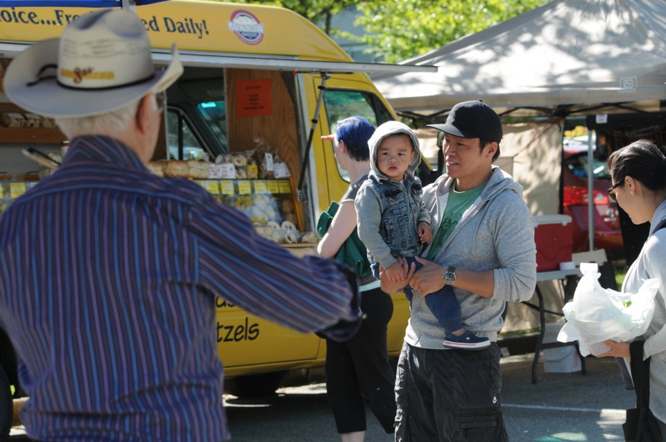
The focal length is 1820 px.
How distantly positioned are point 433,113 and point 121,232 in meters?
15.6

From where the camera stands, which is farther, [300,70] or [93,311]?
[300,70]

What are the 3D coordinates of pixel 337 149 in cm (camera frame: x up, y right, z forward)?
(38, 2, 961)

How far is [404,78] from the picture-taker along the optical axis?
18.6 m

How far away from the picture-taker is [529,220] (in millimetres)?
7105

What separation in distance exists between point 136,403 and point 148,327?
16cm

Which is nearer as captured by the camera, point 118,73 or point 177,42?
point 118,73

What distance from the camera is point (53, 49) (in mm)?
4371

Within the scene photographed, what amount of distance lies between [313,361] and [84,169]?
8969 millimetres

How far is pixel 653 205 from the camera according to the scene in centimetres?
717

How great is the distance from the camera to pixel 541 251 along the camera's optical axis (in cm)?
1597

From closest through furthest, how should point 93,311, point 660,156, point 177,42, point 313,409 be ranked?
1. point 93,311
2. point 660,156
3. point 177,42
4. point 313,409

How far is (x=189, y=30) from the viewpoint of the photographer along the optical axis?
12125mm

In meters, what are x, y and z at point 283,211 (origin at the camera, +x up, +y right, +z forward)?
(0.07, -0.36, 13.19)

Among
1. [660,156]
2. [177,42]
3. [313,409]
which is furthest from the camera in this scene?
[313,409]

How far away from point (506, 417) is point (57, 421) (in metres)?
10.0

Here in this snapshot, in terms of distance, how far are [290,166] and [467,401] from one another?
660 centimetres

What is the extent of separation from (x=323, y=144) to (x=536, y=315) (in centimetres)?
594

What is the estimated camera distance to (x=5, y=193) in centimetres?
1152

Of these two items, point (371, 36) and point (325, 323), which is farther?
point (371, 36)

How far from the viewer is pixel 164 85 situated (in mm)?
4141

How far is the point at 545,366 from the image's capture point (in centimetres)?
1670

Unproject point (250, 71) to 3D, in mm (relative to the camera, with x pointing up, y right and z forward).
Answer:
(1131, -623, 13789)
